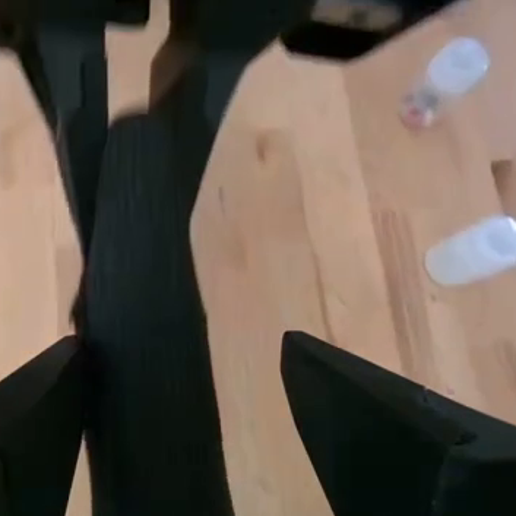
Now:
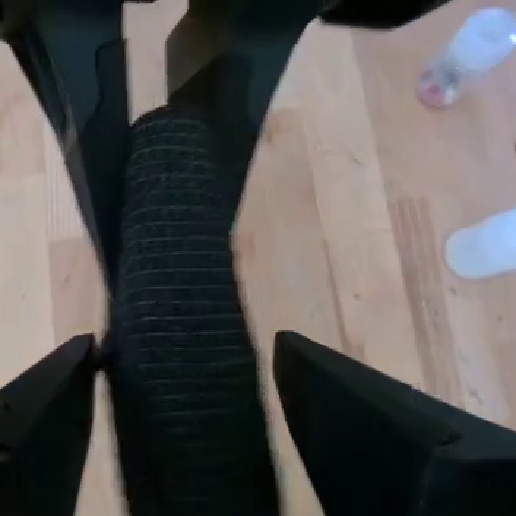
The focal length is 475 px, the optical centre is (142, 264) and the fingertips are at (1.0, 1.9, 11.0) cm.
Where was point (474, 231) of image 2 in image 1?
[451, 242]
